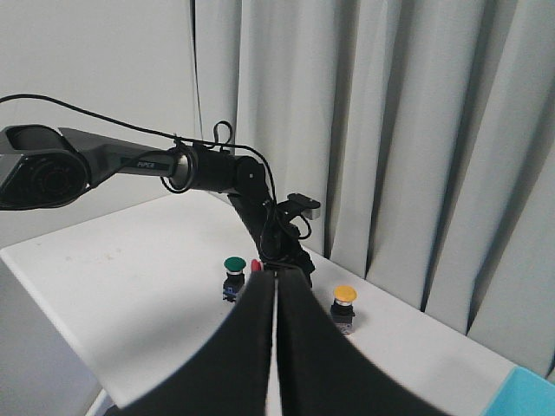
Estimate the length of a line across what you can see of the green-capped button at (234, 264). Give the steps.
Physical span ~ 3.8 cm
Opposite edges: (224, 264), (245, 264)
Span in the image = 245 - 224 = 21 px
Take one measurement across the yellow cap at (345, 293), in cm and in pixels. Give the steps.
Physical span ~ 3.6 cm
Opposite edges: (334, 293), (355, 293)
Span in the image = 355 - 334 = 21 px
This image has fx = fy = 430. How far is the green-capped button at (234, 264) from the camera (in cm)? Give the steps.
Depth = focal length * physical span / span in the image = 430 * 3.8 / 21 = 77.8 cm
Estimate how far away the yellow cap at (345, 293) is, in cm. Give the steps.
Depth = focal length * physical span / span in the image = 430 * 3.6 / 21 = 73.7 cm
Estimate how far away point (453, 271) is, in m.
0.716
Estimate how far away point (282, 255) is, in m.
0.628
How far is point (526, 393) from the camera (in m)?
0.553
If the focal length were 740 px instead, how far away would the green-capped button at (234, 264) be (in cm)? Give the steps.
Depth = focal length * physical span / span in the image = 740 * 3.8 / 21 = 133.9 cm
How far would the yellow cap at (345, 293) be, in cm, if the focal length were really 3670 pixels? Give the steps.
Depth = focal length * physical span / span in the image = 3670 * 3.6 / 21 = 629.1 cm
